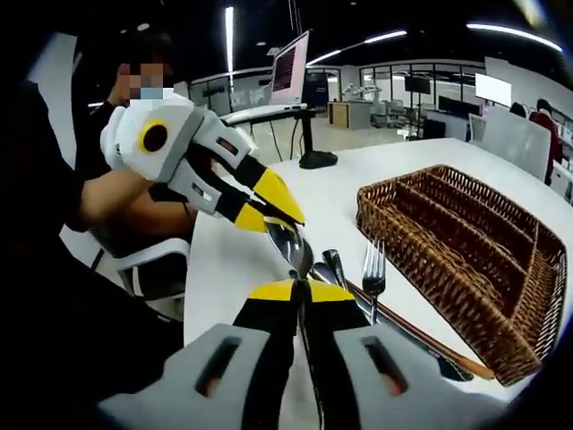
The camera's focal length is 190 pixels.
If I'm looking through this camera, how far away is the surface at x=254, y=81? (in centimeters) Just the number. 494.7
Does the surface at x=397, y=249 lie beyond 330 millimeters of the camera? Nope
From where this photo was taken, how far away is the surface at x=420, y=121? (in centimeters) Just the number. 338.5
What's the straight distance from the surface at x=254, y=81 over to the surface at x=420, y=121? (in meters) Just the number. 4.804
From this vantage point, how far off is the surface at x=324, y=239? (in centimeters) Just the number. 24.3
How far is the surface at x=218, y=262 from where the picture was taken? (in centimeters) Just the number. 22.2
